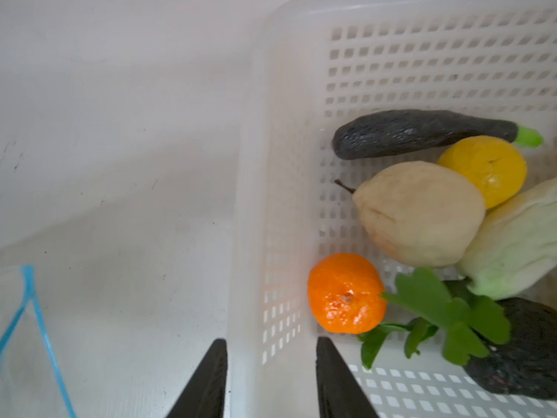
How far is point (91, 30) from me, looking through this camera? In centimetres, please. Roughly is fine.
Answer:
about 32cm
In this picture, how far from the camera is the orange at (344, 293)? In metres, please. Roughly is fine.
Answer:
about 0.18m
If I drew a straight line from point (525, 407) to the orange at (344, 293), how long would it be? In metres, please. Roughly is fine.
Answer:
about 0.13m
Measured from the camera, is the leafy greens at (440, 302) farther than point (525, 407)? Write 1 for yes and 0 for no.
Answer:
0
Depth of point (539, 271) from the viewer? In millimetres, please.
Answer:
about 182mm
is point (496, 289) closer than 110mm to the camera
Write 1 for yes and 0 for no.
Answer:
0
